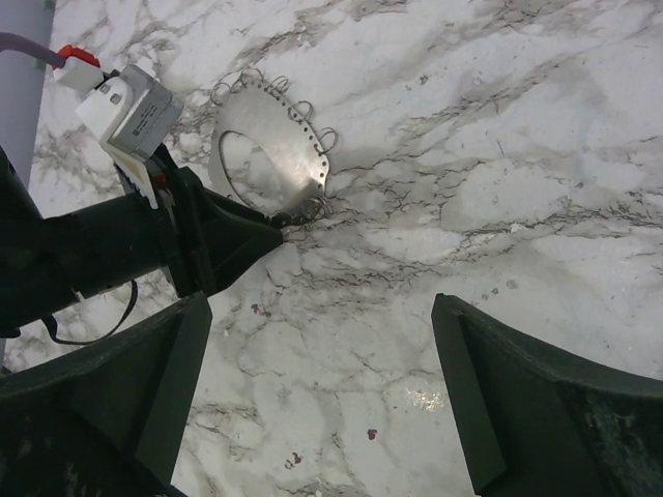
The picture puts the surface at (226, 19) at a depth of 43.2 centimetres.
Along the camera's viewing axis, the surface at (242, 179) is 40.2 centimetres out.
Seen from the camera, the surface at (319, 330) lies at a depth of 34.4 centimetres.
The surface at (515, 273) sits 26.8 centimetres from the camera.
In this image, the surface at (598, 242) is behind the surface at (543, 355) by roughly 16.0 centimetres.
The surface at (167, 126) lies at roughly 23.2 centimetres from the camera.
